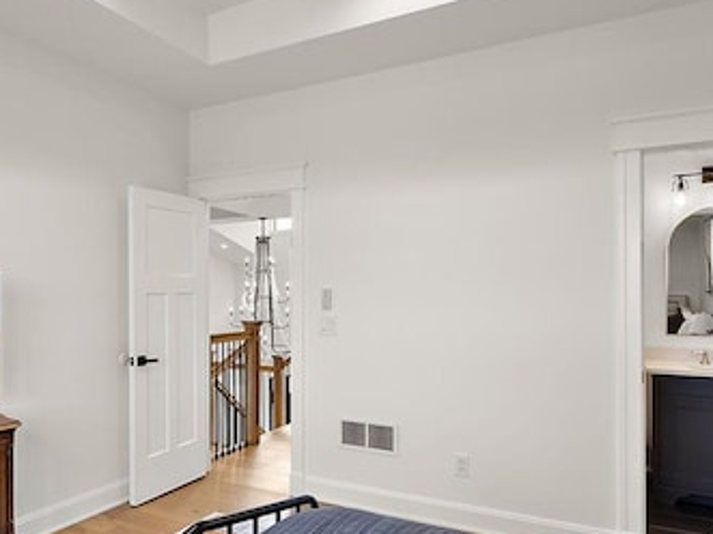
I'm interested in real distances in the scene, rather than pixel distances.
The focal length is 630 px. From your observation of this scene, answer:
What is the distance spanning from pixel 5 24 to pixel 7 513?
93.2 inches

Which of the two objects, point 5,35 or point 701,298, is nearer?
point 5,35

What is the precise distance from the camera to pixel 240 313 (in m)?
6.28

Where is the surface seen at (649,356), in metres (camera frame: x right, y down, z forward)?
(1.97, 0.63, 4.75)

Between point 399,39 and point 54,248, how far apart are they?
2.18 meters

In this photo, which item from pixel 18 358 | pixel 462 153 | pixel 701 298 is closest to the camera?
pixel 18 358

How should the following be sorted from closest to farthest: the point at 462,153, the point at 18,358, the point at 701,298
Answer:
the point at 18,358 → the point at 462,153 → the point at 701,298

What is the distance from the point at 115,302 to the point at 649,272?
3.66 metres

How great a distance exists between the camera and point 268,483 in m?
4.25

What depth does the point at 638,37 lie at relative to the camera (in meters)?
3.38

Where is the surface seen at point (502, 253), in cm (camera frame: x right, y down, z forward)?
(76, -7, 360)

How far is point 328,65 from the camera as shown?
375cm

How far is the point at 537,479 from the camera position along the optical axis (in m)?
3.48

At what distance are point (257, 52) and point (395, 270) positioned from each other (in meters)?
1.47

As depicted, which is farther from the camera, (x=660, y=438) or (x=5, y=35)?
(x=660, y=438)

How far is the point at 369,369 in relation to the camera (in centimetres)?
387

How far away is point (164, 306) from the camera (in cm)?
393

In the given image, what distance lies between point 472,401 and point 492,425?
0.52 feet

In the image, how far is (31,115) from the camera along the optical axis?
3.20 metres

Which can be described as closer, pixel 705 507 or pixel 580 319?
pixel 580 319

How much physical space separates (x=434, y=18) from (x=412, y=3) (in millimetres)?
143

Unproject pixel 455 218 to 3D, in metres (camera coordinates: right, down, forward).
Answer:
(0.53, -0.27, 3.72)

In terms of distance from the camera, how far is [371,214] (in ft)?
12.8
